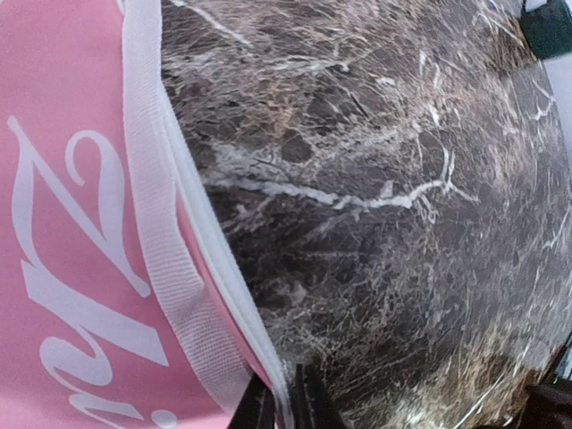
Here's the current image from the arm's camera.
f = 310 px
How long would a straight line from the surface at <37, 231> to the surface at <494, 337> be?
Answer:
about 33.3 cm
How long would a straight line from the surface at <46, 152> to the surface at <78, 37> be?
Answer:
about 5.3 cm
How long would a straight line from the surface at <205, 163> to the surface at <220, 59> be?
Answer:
about 5.1 cm
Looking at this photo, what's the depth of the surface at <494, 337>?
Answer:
about 21.7 cm
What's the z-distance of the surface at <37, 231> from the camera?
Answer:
about 9.3 cm
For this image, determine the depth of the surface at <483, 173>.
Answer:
about 20.8 cm
